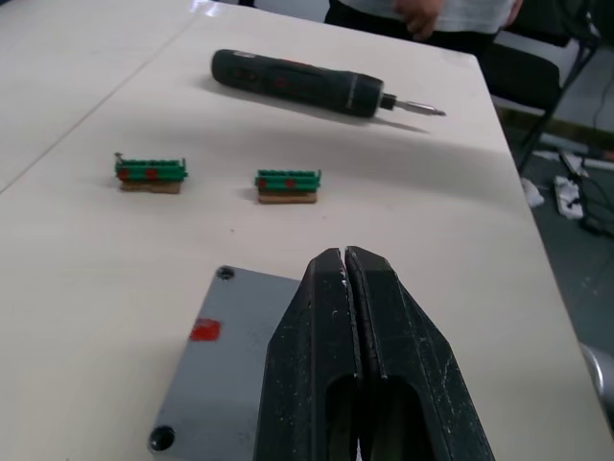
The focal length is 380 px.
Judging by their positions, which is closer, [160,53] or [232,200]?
[232,200]

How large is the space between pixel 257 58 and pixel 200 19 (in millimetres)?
215

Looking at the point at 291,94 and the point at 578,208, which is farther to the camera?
the point at 578,208

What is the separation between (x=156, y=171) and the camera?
0.875 feet

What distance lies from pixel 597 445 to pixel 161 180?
311mm

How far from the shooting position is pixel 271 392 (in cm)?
5.8

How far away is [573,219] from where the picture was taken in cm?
136.1

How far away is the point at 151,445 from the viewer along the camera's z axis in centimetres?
11.6

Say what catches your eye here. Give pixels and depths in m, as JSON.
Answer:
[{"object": "lid", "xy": [216, 360], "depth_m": 0.141}]

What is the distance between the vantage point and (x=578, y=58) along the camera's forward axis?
4.144 feet

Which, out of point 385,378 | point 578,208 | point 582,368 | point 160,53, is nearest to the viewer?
point 385,378

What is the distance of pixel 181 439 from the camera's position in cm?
12.0

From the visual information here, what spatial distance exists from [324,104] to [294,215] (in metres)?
0.16

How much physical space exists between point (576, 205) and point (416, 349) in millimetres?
1648

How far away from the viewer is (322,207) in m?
0.29

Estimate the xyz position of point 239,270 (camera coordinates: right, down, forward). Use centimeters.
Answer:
(-3.1, 1.8, 17.2)

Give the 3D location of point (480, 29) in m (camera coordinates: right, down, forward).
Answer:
(0.356, -0.415, 0.774)

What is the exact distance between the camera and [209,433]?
124 millimetres
